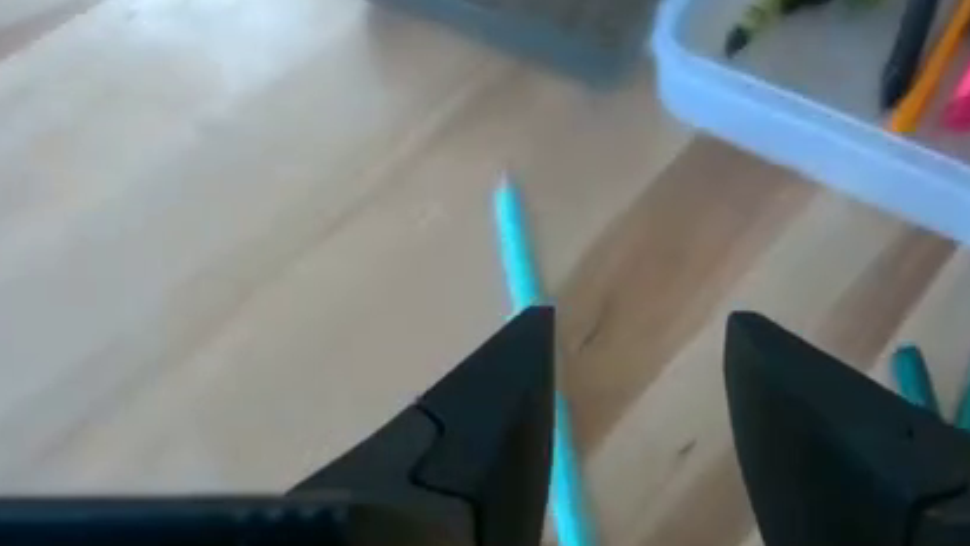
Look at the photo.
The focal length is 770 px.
Quick one: depth of the light blue pencil seen at (521, 264)?
A: 98 centimeters
B: 48 centimeters
C: 23 centimeters
C: 23 centimeters
Looking at this frame, should the TCP go left to align with the light blue pencil seen at (521, 264)?
A: Yes
B: No
A: Yes
